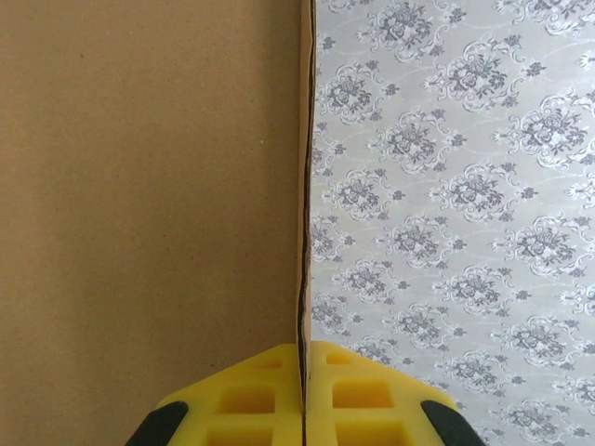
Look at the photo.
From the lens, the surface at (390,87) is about 15.1 inches away.
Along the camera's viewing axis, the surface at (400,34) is 14.3 inches out.
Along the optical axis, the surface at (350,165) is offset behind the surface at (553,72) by 4.3 inches.
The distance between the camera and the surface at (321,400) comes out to 2.5 inches.
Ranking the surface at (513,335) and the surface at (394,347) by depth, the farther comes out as the surface at (394,347).
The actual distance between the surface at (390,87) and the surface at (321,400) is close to 14.8 inches.
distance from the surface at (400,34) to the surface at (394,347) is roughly 15.0 inches
